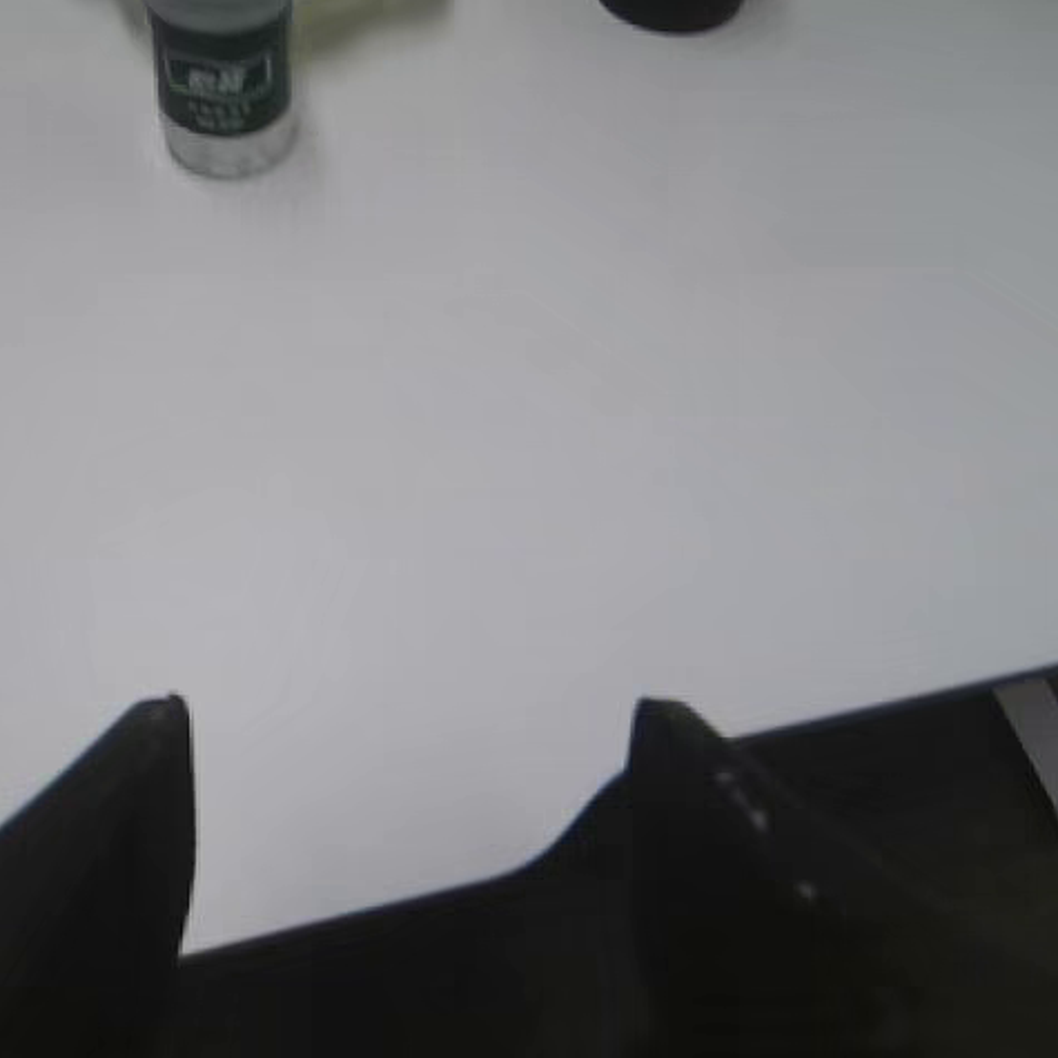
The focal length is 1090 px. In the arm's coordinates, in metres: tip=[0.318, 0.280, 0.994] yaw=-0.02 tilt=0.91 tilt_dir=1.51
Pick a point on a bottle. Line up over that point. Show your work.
Bottle: at (221, 38)
Spot straight below the gripper: (345, 1005)
Offset right in the image ≈ -0.060 m
Offset up in the image ≈ 0.329 m
Image right, in the arm's axes = (cos(yaw), sin(yaw)) = (cos(-0.02), sin(-0.02)) = (1.000, -0.020)
Image up, in the arm's axes = (-sin(yaw), cos(yaw)) = (0.020, 1.000)
Move = offset right · image right + offset up · image up = -0.060 · (1.000, -0.020) + 0.329 · (0.020, 1.000) = (-0.053, 0.330) m
Goal = tip + move = (0.318, 0.280) + (-0.053, 0.330) = (0.265, 0.610) m
Length of the move = √((-0.053)² + 0.330²) = 0.334 m
Already lined up (within 0.02 m)? 0.334 ≥ 0.02, so no
